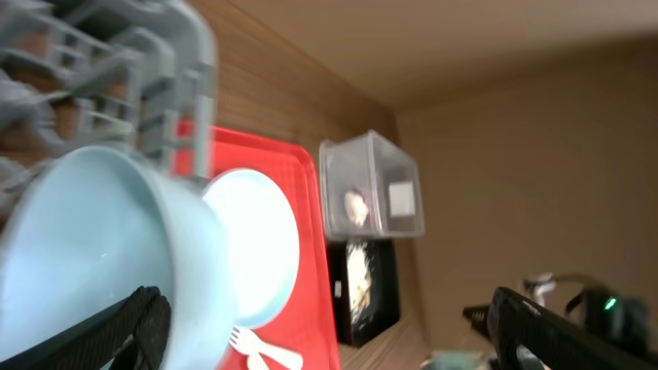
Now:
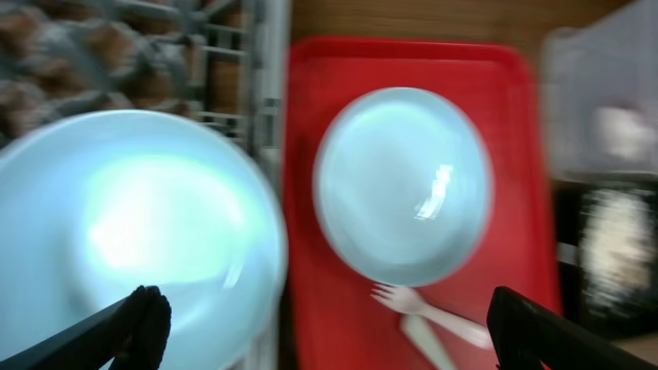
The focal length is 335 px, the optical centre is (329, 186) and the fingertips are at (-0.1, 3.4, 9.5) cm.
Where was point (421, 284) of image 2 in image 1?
[258, 325]
